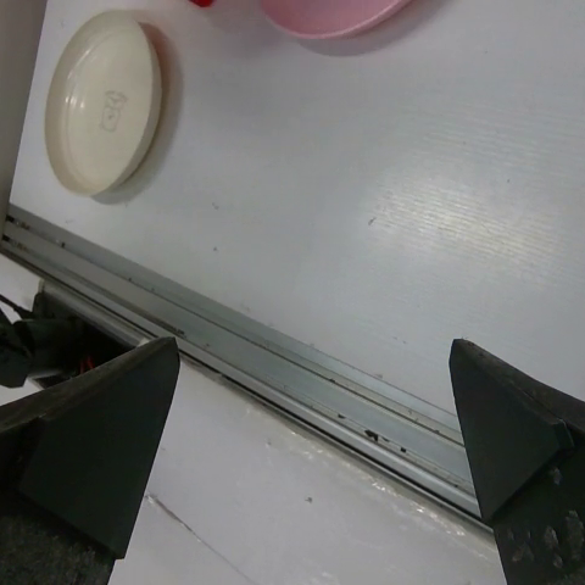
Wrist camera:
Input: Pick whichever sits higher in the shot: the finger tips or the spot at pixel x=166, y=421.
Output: the finger tips
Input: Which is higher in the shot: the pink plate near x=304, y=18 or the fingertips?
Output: the pink plate near x=304, y=18
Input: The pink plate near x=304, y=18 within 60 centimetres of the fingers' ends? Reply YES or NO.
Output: YES
